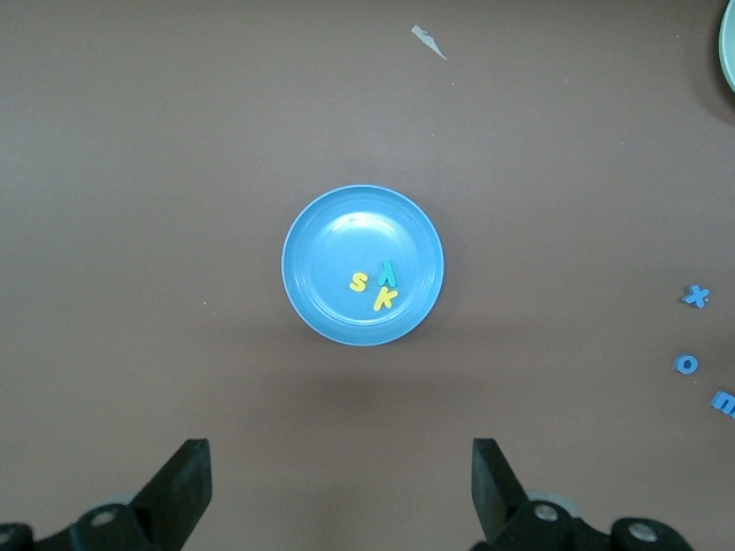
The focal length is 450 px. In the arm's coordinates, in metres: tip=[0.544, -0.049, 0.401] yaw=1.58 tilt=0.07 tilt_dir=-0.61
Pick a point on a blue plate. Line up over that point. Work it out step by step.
Blue plate: pixel (363, 257)
Spot straight below the gripper: (376, 283)
Gap right in the image ≈ -0.016 m
Gap up in the image ≈ 0.032 m
Image right, in the arm's axes = (cos(yaw), sin(yaw)) = (cos(1.58), sin(1.58)) = (-0.009, 1.000)
Image up, in the arm's axes = (-sin(yaw), cos(yaw)) = (-1.000, -0.009)
Move = gap right * image right + gap up * image up = -0.016 * (-0.009, 1.000) + 0.032 * (-1.000, -0.009) = (-0.032, -0.016) m
New position = tip + move = (0.544, -0.049) + (-0.032, -0.016) = (0.512, -0.065) m
Length of the move = sqrt((-0.032)^2 + (-0.016)^2) = 0.036 m
Already lined up (within 0.02 m)? 0.036 >= 0.02, so no
